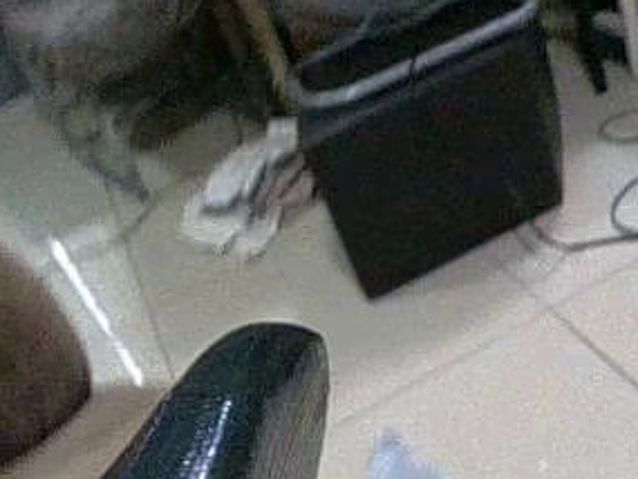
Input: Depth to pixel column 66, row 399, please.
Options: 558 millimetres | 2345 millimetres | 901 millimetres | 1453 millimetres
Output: 901 millimetres
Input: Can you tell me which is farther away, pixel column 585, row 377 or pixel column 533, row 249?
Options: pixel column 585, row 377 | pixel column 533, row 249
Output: pixel column 533, row 249
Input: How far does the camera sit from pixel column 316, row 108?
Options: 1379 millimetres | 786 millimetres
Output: 1379 millimetres
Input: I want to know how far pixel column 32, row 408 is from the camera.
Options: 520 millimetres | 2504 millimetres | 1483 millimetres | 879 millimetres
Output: 879 millimetres
